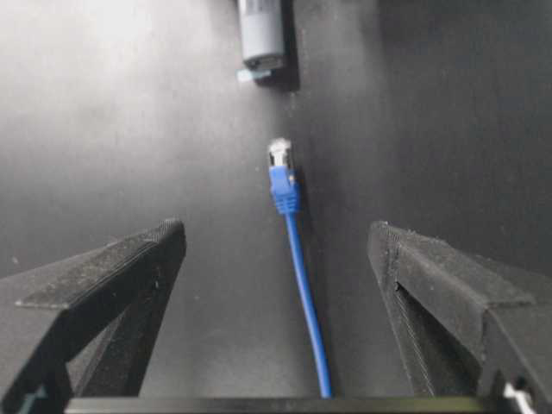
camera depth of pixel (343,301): 0.272 metres.
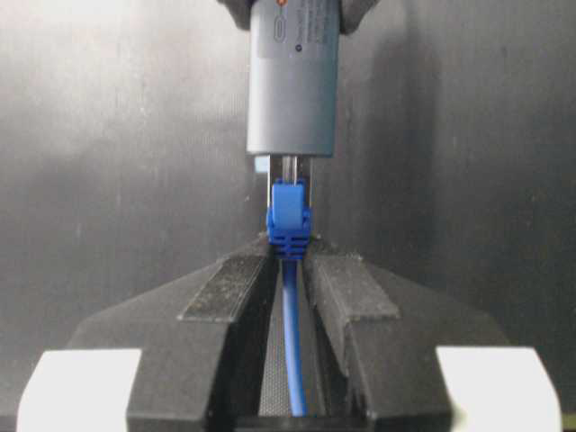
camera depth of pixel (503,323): 0.235 metres.
